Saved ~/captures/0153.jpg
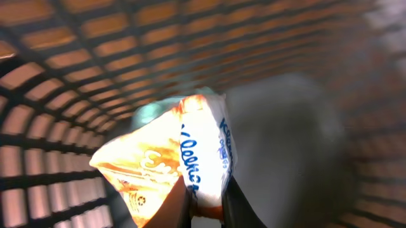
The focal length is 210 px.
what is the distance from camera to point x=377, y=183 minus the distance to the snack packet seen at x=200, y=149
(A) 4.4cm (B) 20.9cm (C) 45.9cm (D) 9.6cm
(B) 20.9cm
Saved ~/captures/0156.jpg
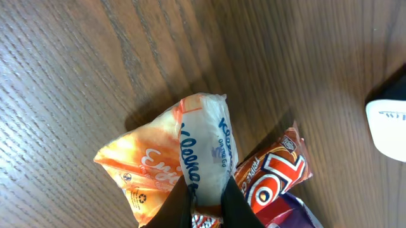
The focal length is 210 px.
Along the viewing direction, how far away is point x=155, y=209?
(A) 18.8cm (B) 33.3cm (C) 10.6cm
(C) 10.6cm
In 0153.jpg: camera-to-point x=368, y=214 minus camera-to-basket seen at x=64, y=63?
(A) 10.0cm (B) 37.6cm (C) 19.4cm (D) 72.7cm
(A) 10.0cm
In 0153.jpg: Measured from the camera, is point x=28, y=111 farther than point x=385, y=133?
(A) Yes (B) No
(B) No
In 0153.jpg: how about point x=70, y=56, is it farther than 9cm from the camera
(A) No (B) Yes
(B) Yes
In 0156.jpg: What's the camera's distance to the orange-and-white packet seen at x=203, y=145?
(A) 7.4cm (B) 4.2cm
(A) 7.4cm
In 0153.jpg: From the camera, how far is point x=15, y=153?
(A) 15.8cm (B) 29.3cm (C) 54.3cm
(A) 15.8cm
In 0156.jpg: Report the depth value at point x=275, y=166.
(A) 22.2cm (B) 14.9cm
(B) 14.9cm
